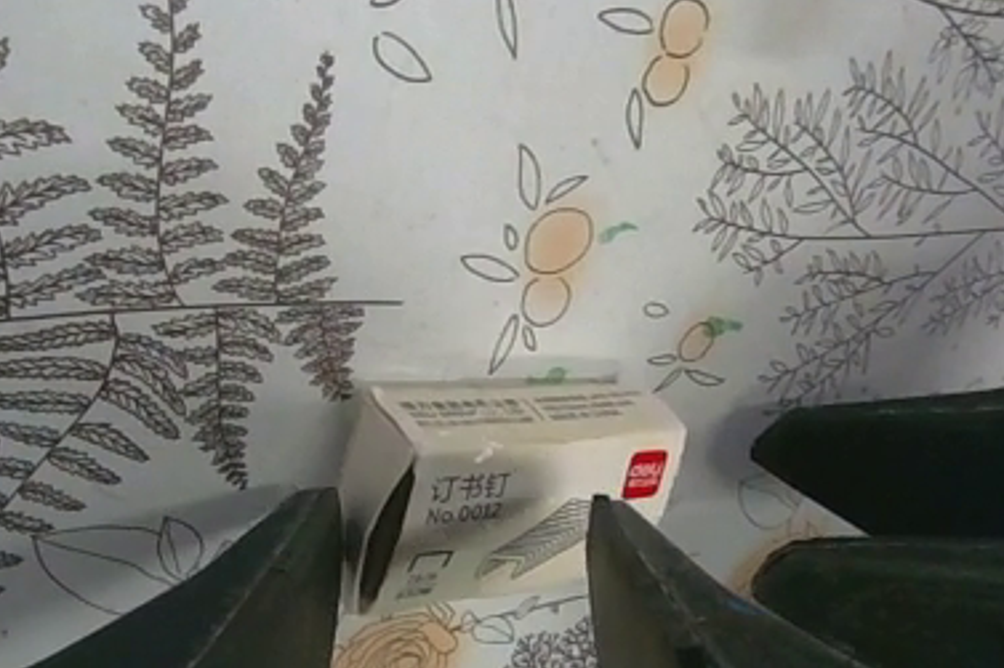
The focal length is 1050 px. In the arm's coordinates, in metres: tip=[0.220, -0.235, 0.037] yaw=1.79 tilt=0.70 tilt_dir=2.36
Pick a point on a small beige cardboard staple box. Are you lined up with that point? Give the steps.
Small beige cardboard staple box: at (472, 485)
Spot straight below the gripper: (461, 515)
Gap right in the picture: about 0.002 m
Gap up in the picture: about 0.005 m
Picture right, in the arm's axes = (cos(yaw), sin(yaw)) = (cos(1.79), sin(1.79)) = (-0.217, 0.976)
Picture up, in the arm's axes = (-sin(yaw), cos(yaw)) = (-0.976, -0.217)
Move = gap right * picture right + gap up * picture up = 0.002 * (-0.217, 0.976) + 0.005 * (-0.976, -0.217) = (-0.005, 0.001) m
New position = tip + move = (0.220, -0.235) + (-0.005, 0.001) = (0.215, -0.234) m
Length of the move = sqrt((-0.005)^2 + 0.001^2) = 0.005 m
Lined up (within 0.02 m)? 0.005 < 0.02, so yes
